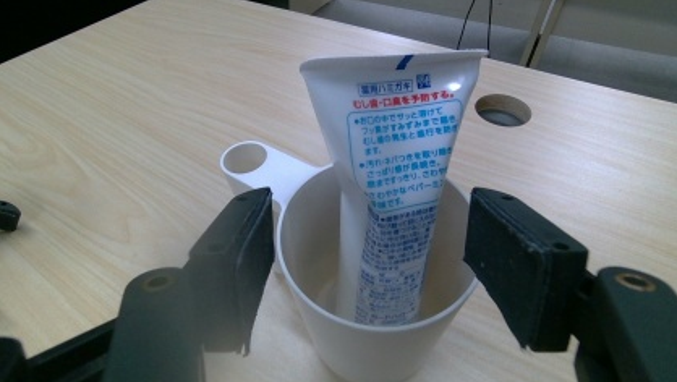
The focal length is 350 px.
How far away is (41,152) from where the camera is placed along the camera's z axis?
0.318m

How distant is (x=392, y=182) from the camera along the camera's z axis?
11.3cm

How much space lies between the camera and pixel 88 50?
44.4 centimetres

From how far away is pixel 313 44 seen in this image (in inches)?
16.72

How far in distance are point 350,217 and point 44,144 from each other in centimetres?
34.5

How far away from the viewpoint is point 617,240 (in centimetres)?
23.2

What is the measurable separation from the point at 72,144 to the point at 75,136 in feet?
0.040

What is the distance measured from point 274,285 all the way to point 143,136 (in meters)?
0.206

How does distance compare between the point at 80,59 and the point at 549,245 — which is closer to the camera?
the point at 549,245

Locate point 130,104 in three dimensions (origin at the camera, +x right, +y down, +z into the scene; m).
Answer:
(-0.215, -0.089, 0.361)

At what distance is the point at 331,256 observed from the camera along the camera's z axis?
0.189 meters

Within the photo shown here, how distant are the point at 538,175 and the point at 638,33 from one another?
127.2 centimetres

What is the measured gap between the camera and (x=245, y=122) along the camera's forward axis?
33.3 cm

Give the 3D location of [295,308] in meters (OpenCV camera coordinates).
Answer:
(-0.026, 0.071, 0.211)

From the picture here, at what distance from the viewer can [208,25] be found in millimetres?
473

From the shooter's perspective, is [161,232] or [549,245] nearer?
[549,245]

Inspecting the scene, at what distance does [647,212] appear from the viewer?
245 millimetres

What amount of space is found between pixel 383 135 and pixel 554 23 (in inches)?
56.50

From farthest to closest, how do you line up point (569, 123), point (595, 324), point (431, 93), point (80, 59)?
1. point (80, 59)
2. point (569, 123)
3. point (431, 93)
4. point (595, 324)

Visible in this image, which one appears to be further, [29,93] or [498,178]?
[29,93]

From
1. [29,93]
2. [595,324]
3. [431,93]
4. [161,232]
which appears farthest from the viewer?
[29,93]

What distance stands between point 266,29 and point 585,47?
129.9 cm

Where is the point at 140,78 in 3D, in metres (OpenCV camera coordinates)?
(-0.223, -0.127, 0.393)
